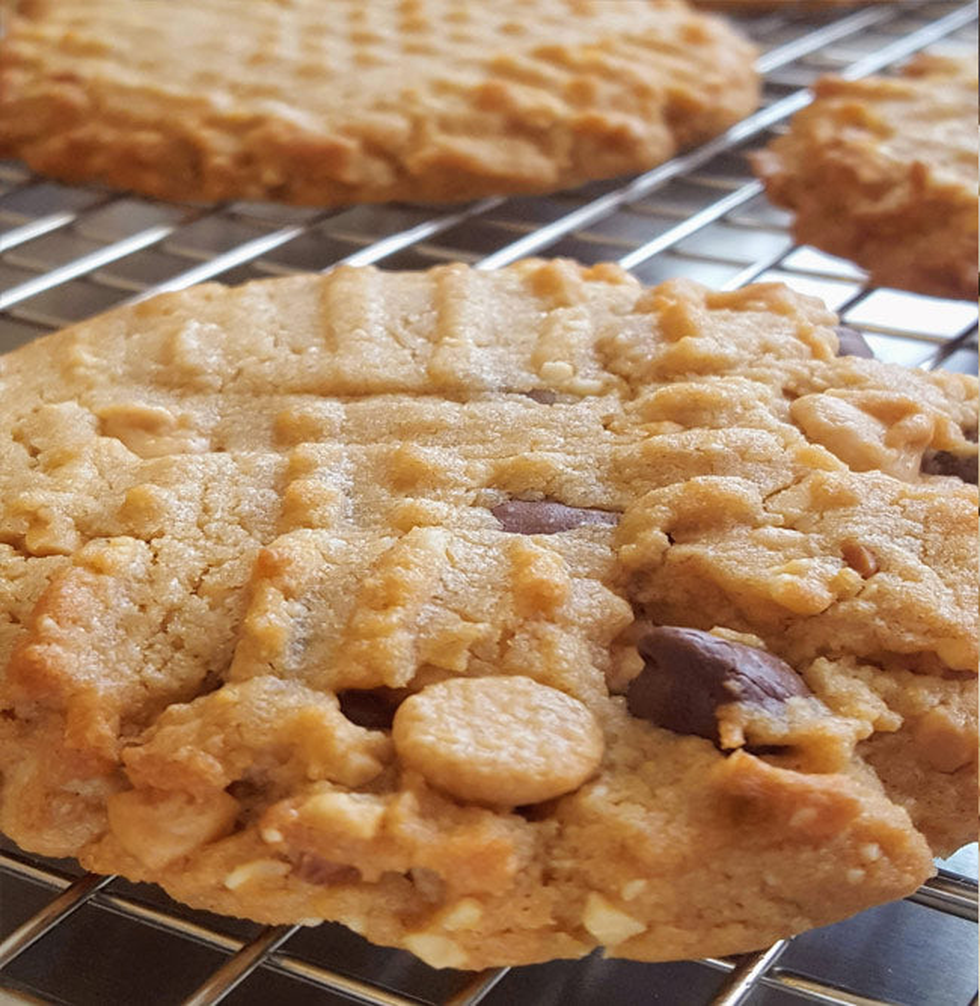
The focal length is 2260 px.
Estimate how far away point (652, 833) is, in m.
0.126
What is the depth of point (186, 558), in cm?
14.2
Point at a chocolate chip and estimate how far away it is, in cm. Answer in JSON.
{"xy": [704, 679], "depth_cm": 13.0}
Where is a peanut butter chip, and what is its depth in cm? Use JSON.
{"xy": [498, 739], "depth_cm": 12.7}
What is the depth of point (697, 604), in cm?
13.9
